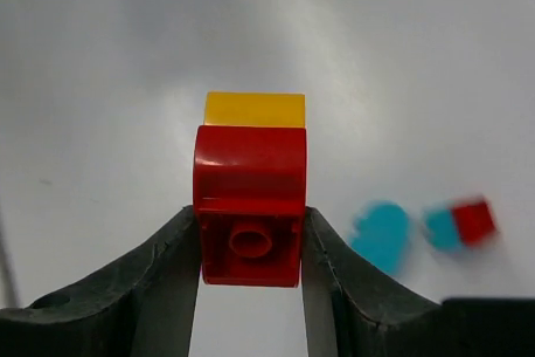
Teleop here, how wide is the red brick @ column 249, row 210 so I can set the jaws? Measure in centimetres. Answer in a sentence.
The physical width of the red brick @ column 249, row 210 comes out to 3.1 cm.

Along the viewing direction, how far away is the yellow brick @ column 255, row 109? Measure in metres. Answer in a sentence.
Along the camera's viewing axis, the yellow brick @ column 255, row 109 is 0.143 m out.

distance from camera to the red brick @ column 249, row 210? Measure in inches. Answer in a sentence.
From where the picture was taken, the red brick @ column 249, row 210 is about 5.1 in away.

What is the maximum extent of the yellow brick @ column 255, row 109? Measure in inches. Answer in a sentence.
The estimated length of the yellow brick @ column 255, row 109 is 1.2 in.

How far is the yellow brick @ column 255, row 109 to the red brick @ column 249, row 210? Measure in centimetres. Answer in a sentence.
The actual distance between the yellow brick @ column 255, row 109 and the red brick @ column 249, row 210 is close to 3.2 cm.

